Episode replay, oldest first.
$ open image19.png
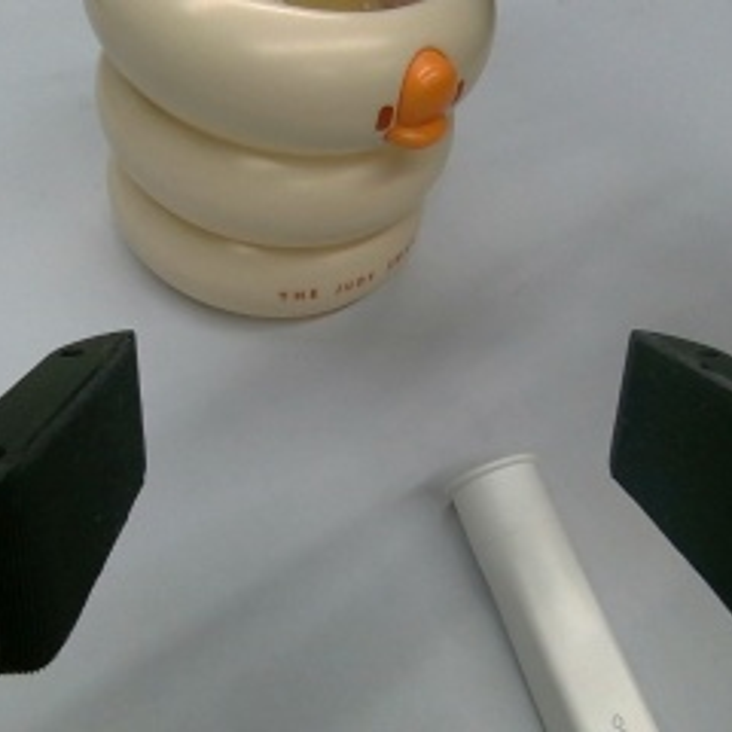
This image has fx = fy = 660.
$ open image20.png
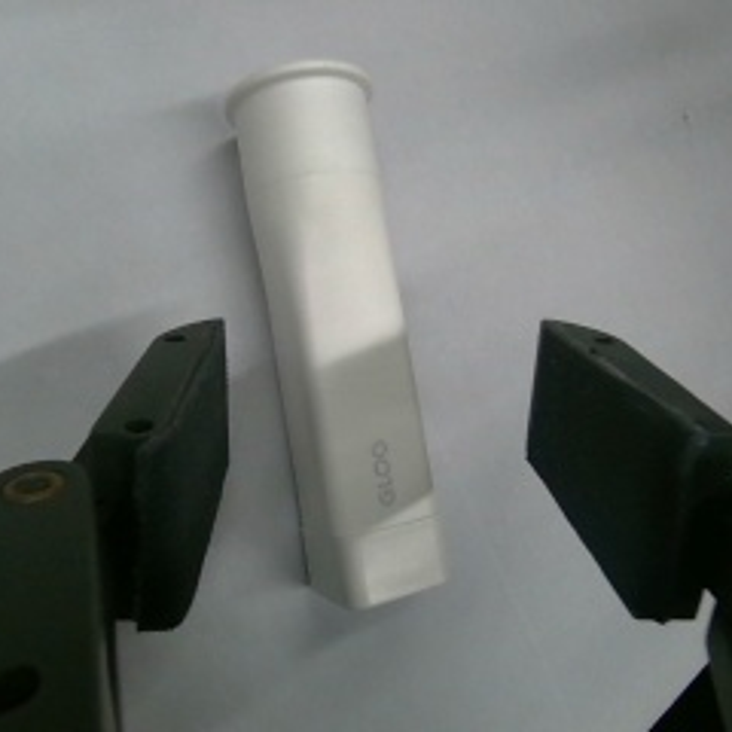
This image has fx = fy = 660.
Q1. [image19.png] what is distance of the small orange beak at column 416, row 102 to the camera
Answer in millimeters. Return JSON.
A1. {"result_mm": 146}

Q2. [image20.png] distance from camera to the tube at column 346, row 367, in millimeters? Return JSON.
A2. {"result_mm": 109}

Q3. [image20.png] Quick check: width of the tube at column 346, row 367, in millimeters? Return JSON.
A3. {"result_mm": 23}

